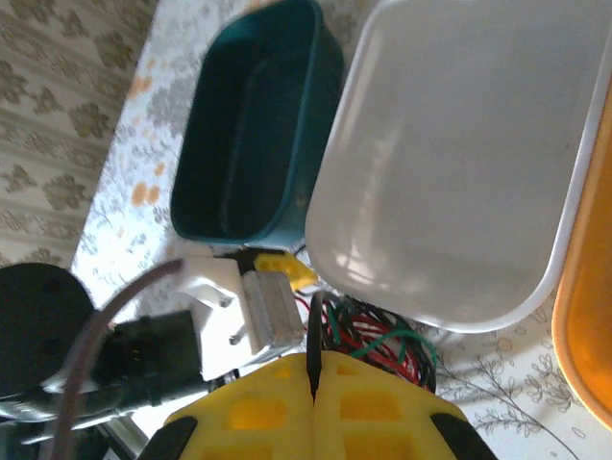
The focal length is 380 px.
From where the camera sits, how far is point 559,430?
0.221 metres

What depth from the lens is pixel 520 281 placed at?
0.250 meters

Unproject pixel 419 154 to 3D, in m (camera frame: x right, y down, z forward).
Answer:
(0.094, -0.063, 0.310)

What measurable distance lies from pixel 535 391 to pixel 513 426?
2.7 centimetres

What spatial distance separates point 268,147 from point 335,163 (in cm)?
14.5

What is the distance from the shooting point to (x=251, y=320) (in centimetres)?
18.5

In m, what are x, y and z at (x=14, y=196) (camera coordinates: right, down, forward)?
(-0.494, -0.056, 0.632)

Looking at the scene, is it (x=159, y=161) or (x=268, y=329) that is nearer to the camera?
(x=268, y=329)

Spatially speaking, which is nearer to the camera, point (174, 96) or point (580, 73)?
point (580, 73)

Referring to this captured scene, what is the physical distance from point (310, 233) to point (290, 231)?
48mm

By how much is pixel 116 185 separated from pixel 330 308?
18.87 inches

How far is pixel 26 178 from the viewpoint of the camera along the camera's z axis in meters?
0.640

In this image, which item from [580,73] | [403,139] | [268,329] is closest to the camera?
[268,329]

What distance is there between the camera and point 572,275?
7.14 inches

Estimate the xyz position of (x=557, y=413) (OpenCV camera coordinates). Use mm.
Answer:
(152, 111, 223)

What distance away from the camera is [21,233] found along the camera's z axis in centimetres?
64.9

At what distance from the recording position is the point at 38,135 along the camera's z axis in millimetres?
641

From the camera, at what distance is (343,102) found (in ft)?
0.959

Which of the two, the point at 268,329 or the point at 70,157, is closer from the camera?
the point at 268,329

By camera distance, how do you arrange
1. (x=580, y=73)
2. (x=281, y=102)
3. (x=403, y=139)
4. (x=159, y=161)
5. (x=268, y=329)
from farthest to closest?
(x=159, y=161)
(x=281, y=102)
(x=403, y=139)
(x=580, y=73)
(x=268, y=329)

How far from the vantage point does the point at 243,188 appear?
0.425 meters

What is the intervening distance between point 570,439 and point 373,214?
20.0cm

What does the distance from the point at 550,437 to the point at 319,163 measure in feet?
0.835
